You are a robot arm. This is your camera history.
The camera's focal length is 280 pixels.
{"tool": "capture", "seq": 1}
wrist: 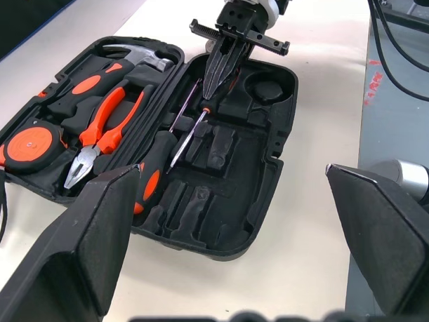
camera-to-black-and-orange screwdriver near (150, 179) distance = 25.3 cm
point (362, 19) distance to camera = 44.4 cm
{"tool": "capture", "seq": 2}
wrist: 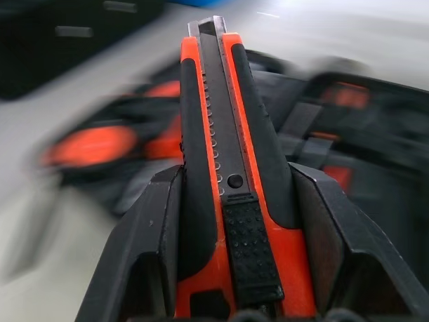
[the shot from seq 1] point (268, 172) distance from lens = 25.5 cm
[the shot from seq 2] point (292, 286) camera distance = 7.1 cm
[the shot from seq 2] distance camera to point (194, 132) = 10.9 cm
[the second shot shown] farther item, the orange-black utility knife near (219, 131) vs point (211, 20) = Point (211, 20)
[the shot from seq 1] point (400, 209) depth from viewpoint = 6.6 cm
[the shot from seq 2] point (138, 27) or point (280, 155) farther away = Point (138, 27)
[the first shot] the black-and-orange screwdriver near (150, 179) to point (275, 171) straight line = 11.4 cm
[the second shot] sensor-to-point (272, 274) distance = 7.0 cm
